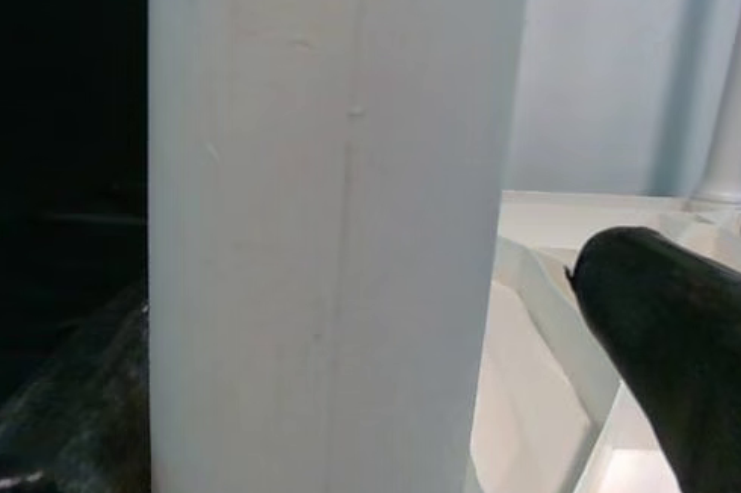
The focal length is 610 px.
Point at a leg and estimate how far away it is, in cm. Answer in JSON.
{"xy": [345, 213], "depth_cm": 5.7}
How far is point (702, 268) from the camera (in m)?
0.081
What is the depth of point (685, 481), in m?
0.075
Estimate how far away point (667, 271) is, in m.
0.083
